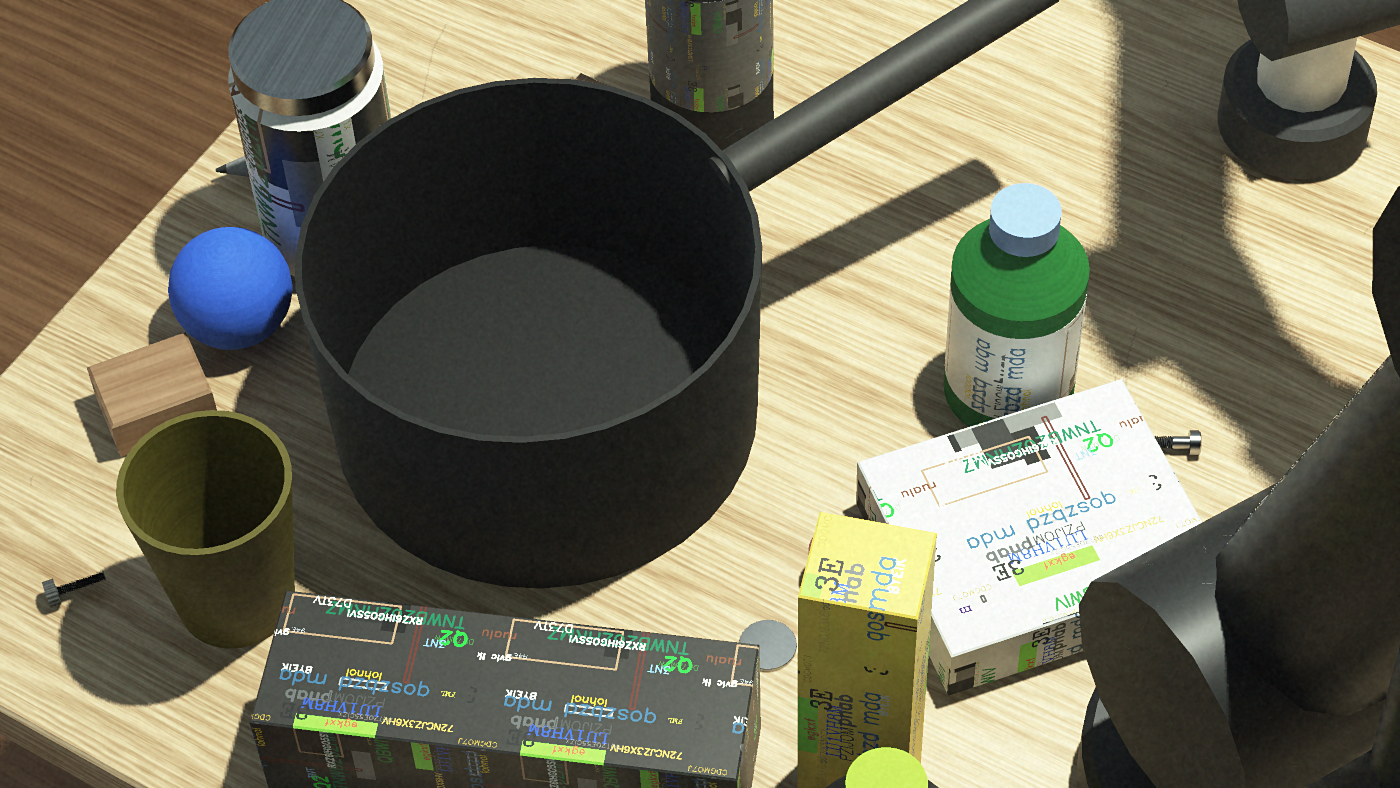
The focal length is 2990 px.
width (the ball seen at [230, 288])	0.06 meters
the ball seen at [230, 288]–the jar seen at [301, 103] distance	0.10 meters
